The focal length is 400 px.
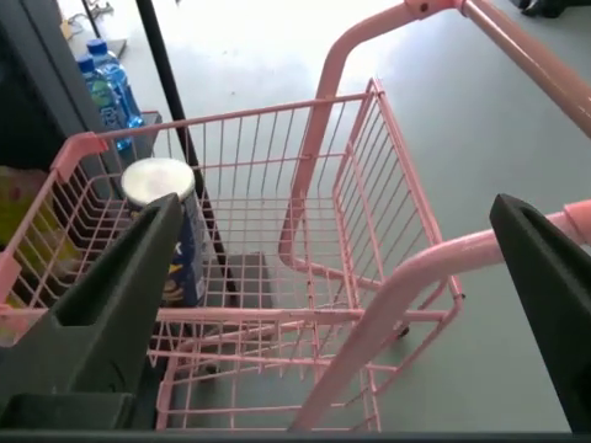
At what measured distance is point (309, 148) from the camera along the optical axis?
2.155 feet

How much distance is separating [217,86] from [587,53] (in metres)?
2.05

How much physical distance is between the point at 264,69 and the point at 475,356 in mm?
1762

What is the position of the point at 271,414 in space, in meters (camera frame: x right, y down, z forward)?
(-0.054, 0.447, 0.939)

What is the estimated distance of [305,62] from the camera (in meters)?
2.22

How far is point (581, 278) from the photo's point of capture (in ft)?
0.29

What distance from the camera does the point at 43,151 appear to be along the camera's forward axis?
580mm

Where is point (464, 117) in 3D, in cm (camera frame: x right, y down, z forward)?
(77.3, -47.4, 182.4)

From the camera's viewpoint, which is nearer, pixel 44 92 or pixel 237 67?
pixel 44 92

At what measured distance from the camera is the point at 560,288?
0.09 m

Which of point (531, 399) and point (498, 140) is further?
point (498, 140)

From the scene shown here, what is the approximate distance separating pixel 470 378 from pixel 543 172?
0.97 m

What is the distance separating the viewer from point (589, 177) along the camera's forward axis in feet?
5.09

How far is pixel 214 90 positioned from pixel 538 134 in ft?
5.06

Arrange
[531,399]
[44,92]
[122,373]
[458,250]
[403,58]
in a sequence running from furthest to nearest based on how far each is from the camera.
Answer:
[403,58]
[531,399]
[44,92]
[458,250]
[122,373]

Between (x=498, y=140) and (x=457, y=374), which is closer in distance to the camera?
(x=457, y=374)

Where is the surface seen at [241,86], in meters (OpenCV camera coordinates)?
(-0.274, -0.699, 2.105)

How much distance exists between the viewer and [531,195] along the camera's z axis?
1505 millimetres

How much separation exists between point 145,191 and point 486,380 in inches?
39.63

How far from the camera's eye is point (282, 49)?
2.31 meters

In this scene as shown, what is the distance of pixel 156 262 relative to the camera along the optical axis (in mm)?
108

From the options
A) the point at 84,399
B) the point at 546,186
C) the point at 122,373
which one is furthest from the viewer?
the point at 546,186

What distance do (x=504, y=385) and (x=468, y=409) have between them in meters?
0.12
